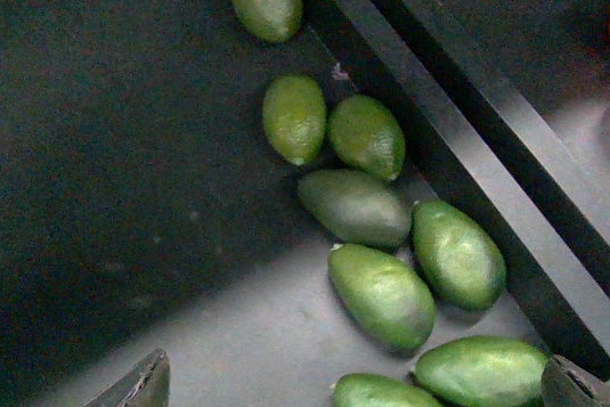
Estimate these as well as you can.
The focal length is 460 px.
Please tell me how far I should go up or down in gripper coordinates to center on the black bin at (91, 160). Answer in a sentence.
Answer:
You'd move 5.3 cm down.
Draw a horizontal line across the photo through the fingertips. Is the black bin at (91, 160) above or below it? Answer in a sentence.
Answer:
The black bin at (91, 160) appears above the fingertips in the photo.
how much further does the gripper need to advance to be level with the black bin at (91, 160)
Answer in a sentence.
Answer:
It's 33.3 cm.
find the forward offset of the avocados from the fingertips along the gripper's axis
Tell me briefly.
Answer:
Around 19.7 cm forward.
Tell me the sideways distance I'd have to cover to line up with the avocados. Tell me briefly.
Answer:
Probably 3.8 cm to the right.
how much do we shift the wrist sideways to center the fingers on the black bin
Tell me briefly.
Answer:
Probably 21.8 cm to the left.
